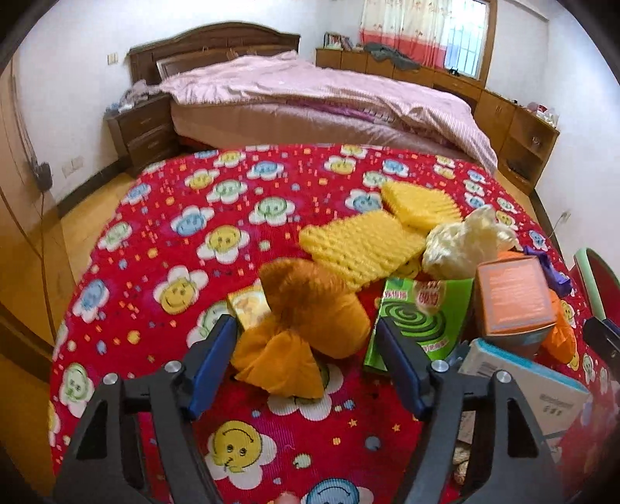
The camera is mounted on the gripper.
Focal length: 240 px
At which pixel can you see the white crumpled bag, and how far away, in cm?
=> (461,248), 13.1 centimetres
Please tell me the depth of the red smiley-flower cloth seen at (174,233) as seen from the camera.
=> About 18.1 centimetres
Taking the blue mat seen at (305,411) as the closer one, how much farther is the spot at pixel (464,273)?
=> I can't answer that: there isn't a blue mat in the photo.
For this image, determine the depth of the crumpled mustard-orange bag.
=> About 10.0 centimetres
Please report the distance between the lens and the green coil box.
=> About 12.6 centimetres
